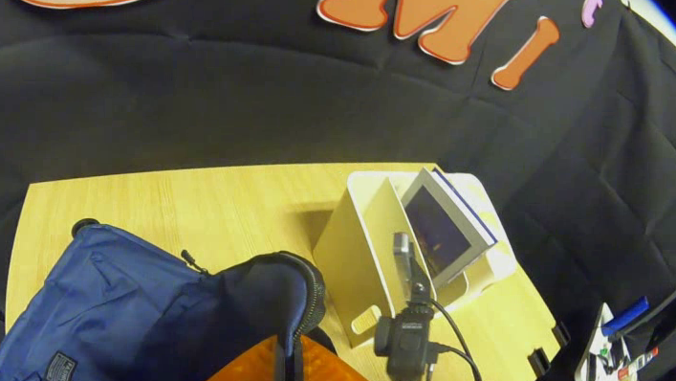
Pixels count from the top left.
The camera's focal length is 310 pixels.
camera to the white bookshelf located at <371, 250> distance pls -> 41.1 cm
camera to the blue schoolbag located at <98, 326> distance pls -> 24.0 cm
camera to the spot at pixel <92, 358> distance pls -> 20.9 cm
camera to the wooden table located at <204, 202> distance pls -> 55.5 cm
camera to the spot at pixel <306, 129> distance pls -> 64.0 cm
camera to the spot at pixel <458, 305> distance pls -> 56.5 cm
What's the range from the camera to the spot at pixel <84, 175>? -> 46.5 cm
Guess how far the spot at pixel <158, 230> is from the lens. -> 46.8 cm
